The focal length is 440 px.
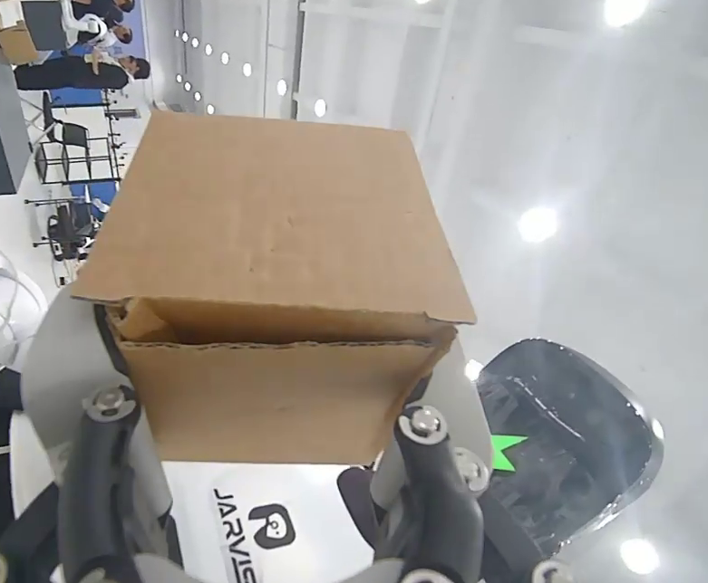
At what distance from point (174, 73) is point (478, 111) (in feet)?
18.585

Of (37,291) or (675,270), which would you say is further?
(675,270)

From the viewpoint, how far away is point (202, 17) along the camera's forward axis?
7.185 m

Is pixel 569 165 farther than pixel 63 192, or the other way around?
pixel 63 192

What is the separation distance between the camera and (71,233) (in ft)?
17.975

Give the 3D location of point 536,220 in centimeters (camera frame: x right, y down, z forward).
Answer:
(156.4, -61.3, 413.8)

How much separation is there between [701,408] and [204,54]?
318.25 inches

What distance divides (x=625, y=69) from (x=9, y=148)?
4.011 m

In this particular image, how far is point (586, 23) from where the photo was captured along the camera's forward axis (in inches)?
151.33

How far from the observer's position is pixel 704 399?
10.270 ft

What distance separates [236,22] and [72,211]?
13.117 feet

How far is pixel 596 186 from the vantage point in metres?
3.742

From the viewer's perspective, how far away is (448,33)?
15.074 feet

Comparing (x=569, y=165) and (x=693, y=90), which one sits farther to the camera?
(x=569, y=165)

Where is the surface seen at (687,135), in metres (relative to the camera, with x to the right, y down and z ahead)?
(2.198, -1.033, 3.223)

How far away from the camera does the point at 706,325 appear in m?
3.125

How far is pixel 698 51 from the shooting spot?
3174mm
